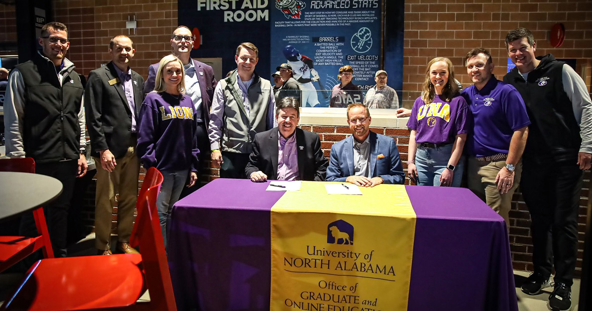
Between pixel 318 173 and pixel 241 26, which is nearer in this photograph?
pixel 318 173

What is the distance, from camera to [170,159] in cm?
287

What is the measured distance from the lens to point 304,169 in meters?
2.86

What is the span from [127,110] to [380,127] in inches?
77.3

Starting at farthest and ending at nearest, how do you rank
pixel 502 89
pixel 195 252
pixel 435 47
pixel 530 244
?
pixel 435 47 → pixel 530 244 → pixel 502 89 → pixel 195 252

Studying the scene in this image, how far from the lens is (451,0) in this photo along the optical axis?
5.45 meters

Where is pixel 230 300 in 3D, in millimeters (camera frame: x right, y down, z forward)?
(-339, 752, 2100)

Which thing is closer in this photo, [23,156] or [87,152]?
[23,156]

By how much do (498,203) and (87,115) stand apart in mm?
2972

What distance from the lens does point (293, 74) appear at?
5855 mm

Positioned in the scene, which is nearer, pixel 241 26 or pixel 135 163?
pixel 135 163

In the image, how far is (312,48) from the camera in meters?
5.76

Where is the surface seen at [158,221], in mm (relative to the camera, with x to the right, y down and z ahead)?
(-530, 256, 1562)

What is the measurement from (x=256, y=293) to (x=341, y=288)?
1.44 ft

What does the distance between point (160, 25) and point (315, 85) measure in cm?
257

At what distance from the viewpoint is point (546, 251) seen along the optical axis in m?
2.81

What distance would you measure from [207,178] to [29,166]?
1.50m

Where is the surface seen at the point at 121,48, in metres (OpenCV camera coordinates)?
(-1.30, -0.80, 3.02)

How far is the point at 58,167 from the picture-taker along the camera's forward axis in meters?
2.90

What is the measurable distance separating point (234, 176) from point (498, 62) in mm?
4165

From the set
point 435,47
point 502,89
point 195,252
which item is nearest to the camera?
point 195,252

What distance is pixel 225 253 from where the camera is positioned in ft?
6.80

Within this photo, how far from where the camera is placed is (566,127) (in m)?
2.63
